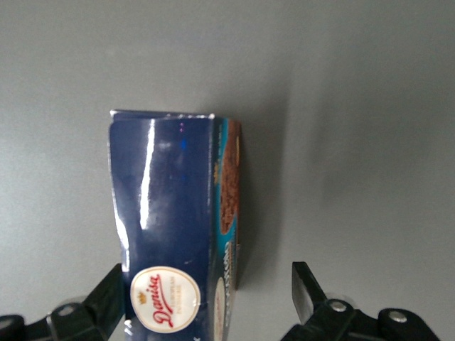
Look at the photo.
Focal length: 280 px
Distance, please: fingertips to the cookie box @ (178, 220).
0.069 meters.
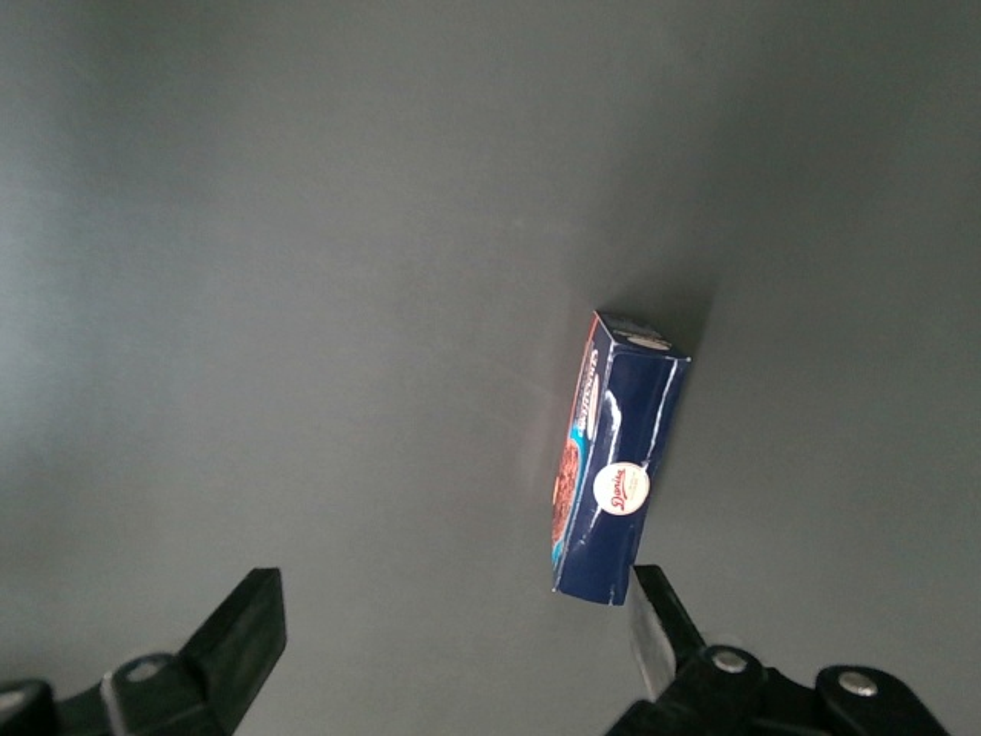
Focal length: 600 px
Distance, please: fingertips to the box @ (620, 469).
0.151 meters.
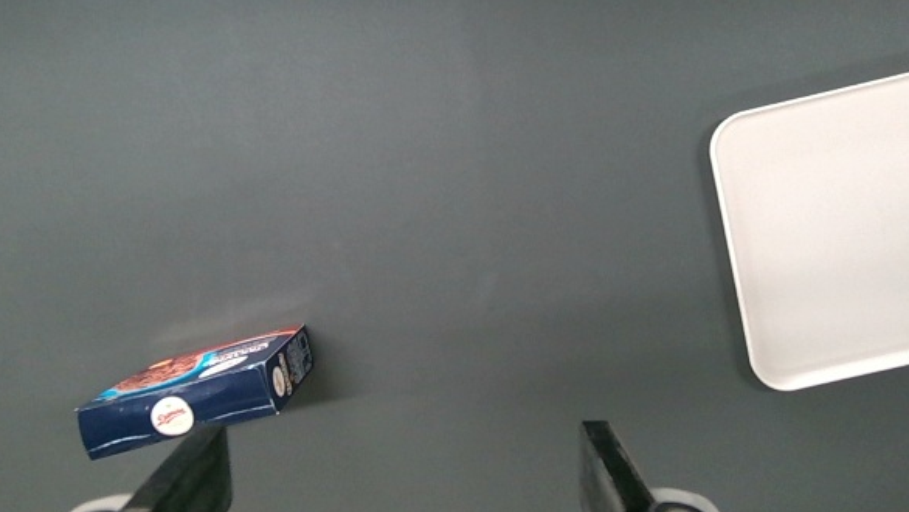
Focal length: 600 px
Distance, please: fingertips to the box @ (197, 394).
0.335 meters.
